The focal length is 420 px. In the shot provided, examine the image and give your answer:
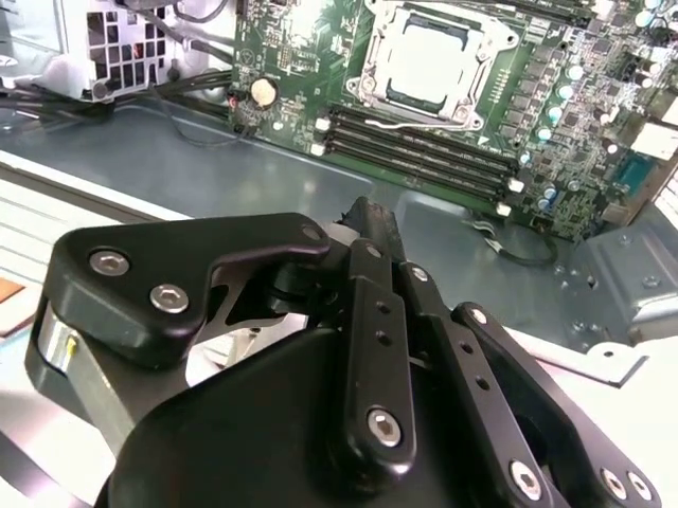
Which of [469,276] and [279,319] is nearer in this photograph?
[279,319]

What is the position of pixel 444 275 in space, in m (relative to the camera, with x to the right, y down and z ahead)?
(0.065, 0.015, 0.258)

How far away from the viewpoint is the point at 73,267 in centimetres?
7.2

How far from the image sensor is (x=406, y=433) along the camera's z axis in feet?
0.214

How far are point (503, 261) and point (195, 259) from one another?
246mm

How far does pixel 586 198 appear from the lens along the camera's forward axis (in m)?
0.308

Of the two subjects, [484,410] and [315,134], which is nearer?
[484,410]

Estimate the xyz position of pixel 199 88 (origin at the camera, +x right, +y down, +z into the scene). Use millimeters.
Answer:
(-117, -138, 355)

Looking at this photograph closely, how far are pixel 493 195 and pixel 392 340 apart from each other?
0.267 m

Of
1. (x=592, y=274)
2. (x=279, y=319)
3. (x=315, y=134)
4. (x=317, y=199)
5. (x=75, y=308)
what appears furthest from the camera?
(x=315, y=134)

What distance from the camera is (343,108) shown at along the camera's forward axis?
32.0 centimetres

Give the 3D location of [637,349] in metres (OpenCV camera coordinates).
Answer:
(0.139, 0.046, 0.192)

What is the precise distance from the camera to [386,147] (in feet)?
1.072

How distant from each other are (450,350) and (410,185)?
0.850ft

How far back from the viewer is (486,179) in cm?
31.8

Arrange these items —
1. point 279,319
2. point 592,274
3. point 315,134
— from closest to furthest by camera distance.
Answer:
point 279,319
point 592,274
point 315,134

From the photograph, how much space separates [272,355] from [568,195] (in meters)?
0.302

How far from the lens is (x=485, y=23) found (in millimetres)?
269

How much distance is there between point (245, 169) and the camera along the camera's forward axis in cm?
31.1

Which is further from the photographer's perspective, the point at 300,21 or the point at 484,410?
the point at 300,21

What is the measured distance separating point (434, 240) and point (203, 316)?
0.235 meters

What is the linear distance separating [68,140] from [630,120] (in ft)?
1.257

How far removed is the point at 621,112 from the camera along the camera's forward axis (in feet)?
0.902
